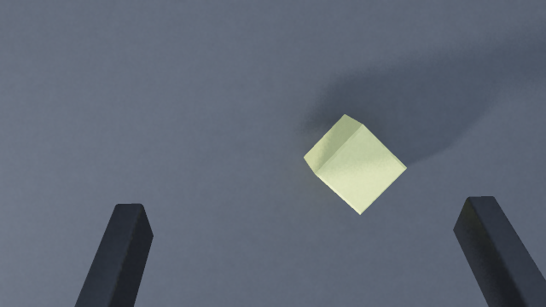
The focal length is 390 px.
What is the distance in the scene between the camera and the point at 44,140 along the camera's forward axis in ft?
0.444

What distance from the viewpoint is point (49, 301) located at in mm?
151

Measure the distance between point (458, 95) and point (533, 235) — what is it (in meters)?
0.073

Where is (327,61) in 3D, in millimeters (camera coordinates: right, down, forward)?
(19, -33, 139)

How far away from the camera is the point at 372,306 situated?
6.58 inches

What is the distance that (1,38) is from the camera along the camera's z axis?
12.6 cm

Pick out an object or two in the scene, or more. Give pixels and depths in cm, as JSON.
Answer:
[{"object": "block", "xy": [354, 163], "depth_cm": 12.6}]

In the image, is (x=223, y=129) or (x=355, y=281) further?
(x=355, y=281)

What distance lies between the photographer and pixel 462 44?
0.142m

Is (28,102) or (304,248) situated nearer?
(28,102)

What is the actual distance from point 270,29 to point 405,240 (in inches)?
3.93

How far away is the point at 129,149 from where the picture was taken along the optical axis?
13.9 centimetres

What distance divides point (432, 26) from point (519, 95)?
0.045 m

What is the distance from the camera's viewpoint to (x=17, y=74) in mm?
129

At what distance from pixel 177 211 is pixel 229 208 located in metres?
0.019

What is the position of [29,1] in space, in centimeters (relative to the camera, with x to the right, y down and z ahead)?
(-7.7, -4.8, 12.4)

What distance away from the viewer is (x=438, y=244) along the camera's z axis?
0.163m
